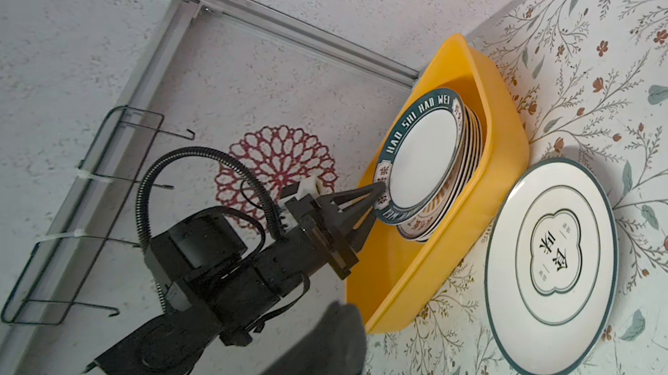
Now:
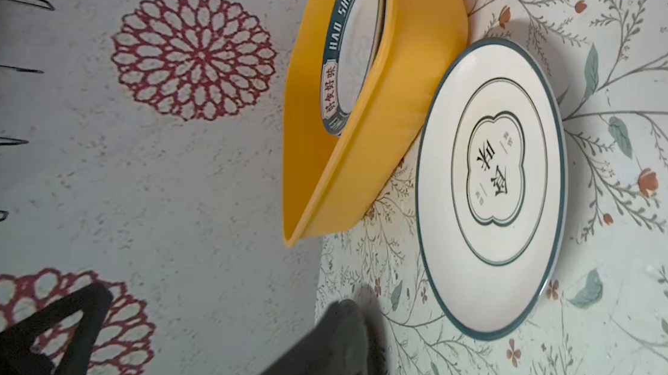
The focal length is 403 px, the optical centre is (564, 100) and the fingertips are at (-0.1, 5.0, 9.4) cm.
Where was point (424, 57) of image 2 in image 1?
[501, 172]
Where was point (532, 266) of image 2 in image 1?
[590, 318]
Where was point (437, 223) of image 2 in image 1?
[504, 301]
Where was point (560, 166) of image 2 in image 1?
[612, 241]
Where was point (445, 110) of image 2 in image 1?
[513, 212]
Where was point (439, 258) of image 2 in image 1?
[507, 328]
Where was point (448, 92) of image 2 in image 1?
[517, 198]
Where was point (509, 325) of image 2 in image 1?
[578, 359]
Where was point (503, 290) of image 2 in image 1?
[565, 342]
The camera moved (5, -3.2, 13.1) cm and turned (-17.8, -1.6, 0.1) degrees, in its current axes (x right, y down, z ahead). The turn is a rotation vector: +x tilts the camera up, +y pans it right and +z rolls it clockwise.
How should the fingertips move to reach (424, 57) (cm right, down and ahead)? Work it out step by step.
In image 1: (501, 172)
Lens distortion: small
Without the rotation = (501, 172) rotated by (17.8, 1.6, -0.1) degrees = (513, 46)
Parallax in x = 513 - 424 = 89 px
Pixels from centre = 513 - 564 = -51 px
Depth = (focal length * move right - pixels from centre * move ahead) / parallax = (403 * 5 - (-51) * 13.1) / 89 = (2015 - (-668.1)) / 89 = 2683.1 / 89 = 30.1 cm
Right of the camera = (x - centre x) * depth / focal length = (424 - 564) * 30.1 / 403 = -10.5 cm
Down from the camera = (y - centre y) * depth / focal length = (57 - 100) * 30.1 / 403 = -3.2 cm
From the fingertips = (right, down, depth) - fingertips = (-10.5, -3.2, 30.1) - (-0.1, 5.0, 9.4) = (-10.4, -8.2, 20.7) cm
Between the fingers? no
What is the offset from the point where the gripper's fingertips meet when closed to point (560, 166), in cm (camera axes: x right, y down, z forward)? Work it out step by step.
In image 1: (612, 241)
Lens distortion: small
Without the rotation = (612, 241) rotated by (17.8, 1.6, -0.1) degrees = (621, 111)
Parallax in x = 621 - 560 = 61 px
Pixels from centre = 621 - 564 = 57 px
Depth = (focal length * move right - pixels from centre * move ahead) / parallax = (403 * 5 - 57 * 13.1) / 61 = (2015 - 746.7) / 61 = 1268.3 / 61 = 20.8 cm
Right of the camera: about -0.2 cm
Down from the camera: about 3.2 cm
From the fingertips = (right, down, depth) - fingertips = (-0.2, 3.2, 20.8) - (-0.1, 5.0, 9.4) = (-0.1, -1.8, 11.4) cm
Between the fingers? no
